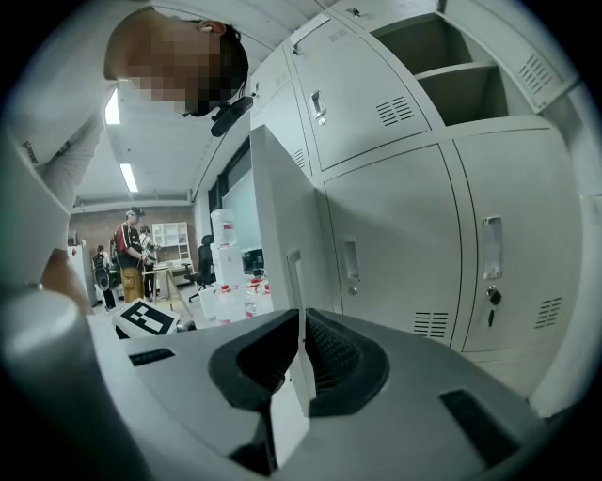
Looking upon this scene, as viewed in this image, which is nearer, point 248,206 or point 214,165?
point 248,206

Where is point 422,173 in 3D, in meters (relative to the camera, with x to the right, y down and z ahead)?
(0.221, -0.119, 0.198)

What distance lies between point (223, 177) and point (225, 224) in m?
2.003

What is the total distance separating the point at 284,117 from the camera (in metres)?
0.415

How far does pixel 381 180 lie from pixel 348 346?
0.957ft

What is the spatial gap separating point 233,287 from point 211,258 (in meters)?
1.398

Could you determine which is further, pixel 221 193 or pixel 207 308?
pixel 221 193

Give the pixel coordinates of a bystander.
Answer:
(127, 255)

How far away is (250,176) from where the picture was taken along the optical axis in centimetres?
203.4

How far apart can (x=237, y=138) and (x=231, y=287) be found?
230.2 cm

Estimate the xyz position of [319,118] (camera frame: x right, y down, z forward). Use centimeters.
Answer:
(5.0, -33.1, 32.3)

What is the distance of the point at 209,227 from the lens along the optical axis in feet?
11.359

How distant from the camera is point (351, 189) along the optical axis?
0.979ft

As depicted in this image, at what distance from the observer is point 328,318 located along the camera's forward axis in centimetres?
9.0

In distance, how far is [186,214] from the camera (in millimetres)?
3642

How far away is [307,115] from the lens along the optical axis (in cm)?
34.8

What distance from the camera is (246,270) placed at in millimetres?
2632

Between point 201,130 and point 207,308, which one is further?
point 201,130
